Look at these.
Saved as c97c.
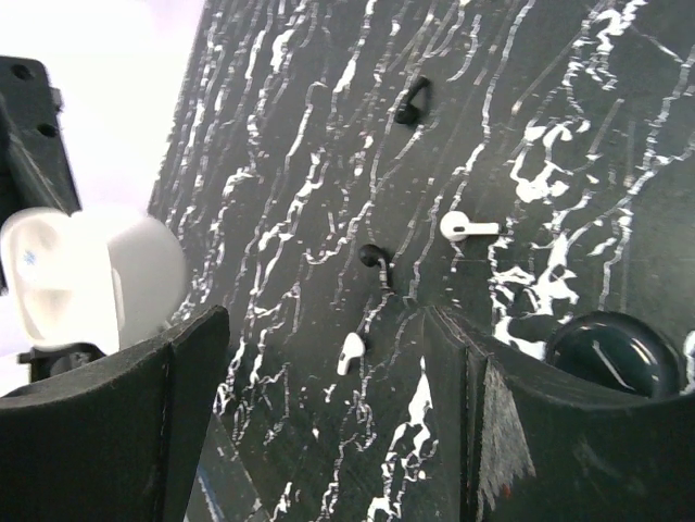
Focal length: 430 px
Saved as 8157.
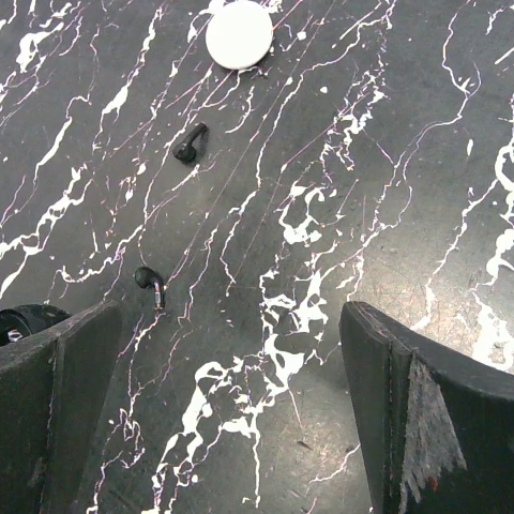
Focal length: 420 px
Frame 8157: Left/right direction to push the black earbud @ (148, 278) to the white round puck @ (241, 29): right.
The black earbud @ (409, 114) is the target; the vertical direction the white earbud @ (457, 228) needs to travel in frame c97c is up.
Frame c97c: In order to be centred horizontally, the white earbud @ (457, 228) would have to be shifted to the left.
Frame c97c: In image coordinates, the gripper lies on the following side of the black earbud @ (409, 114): left.
